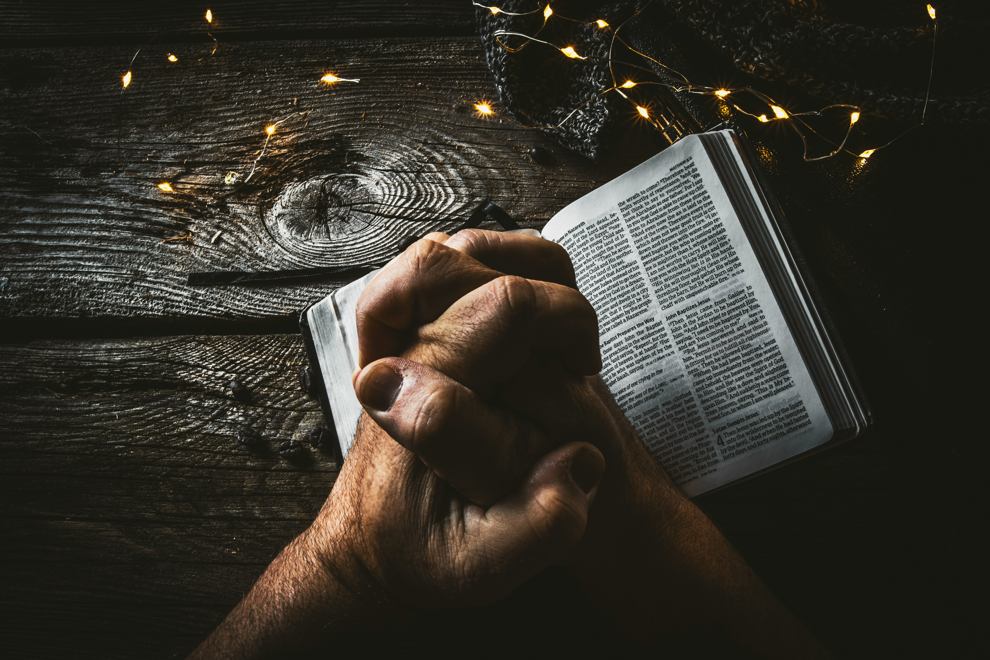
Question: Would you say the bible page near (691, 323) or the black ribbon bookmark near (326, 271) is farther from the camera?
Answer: black ribbon bookmark

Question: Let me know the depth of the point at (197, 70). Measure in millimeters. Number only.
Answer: 340

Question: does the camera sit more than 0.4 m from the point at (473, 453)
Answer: no

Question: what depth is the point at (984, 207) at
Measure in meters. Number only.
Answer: 0.265

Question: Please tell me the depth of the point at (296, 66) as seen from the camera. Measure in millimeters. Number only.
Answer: 333

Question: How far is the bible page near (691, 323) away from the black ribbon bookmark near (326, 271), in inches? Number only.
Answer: 7.4

